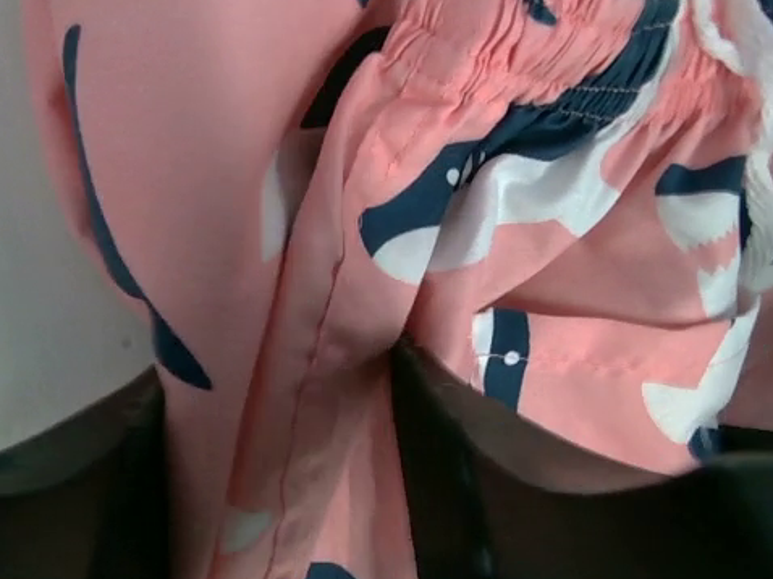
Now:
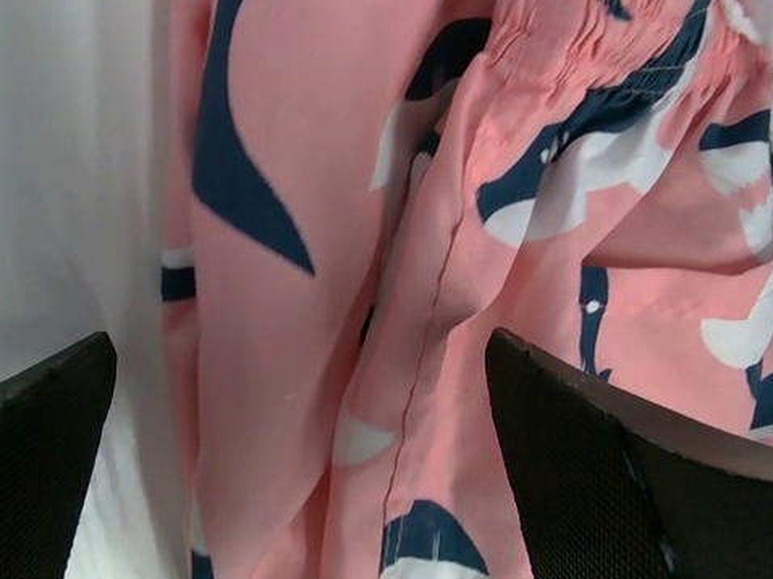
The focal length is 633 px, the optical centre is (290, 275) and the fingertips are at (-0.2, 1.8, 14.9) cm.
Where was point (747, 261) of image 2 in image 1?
[701, 322]
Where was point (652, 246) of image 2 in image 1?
[590, 298]
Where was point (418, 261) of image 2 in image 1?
[293, 306]
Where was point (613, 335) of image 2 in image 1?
[538, 393]
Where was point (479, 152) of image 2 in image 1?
[362, 172]
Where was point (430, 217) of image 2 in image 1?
[306, 252]
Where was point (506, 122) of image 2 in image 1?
[398, 137]
